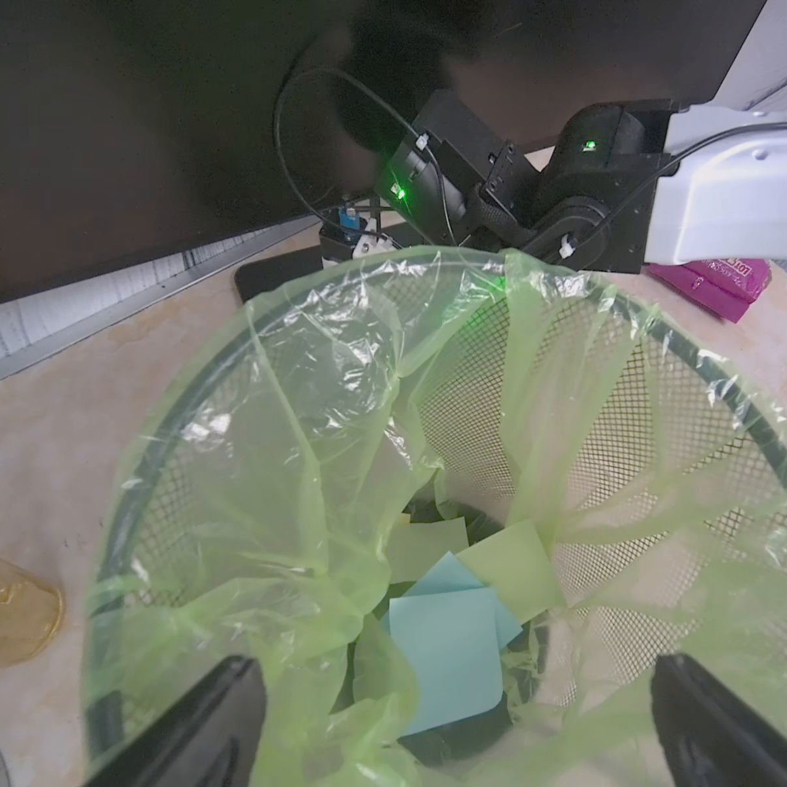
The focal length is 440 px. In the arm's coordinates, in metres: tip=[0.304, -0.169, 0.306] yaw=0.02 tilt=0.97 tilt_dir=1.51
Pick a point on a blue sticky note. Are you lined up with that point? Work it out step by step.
Blue sticky note: at (444, 624)
Spot straight below the gripper: (397, 660)
Error right in the picture: about 0.026 m
Error up in the picture: about 0.019 m
Picture right, in the arm's axes = (cos(yaw), sin(yaw)) = (cos(0.02), sin(0.02)) = (1.000, 0.020)
Picture up, in the arm's axes = (-sin(yaw), cos(yaw)) = (-0.020, 1.000)
Move = error right * picture right + error up * picture up = 0.026 * (1.000, 0.020) + 0.019 * (-0.020, 1.000) = (0.026, 0.020) m
New position = tip + move = (0.304, -0.169) + (0.026, 0.020) = (0.330, -0.149) m
Length of the move = sqrt(0.026^2 + 0.020^2) = 0.033 m
Lined up (within 0.02 m)? 0.033 >= 0.02, so no
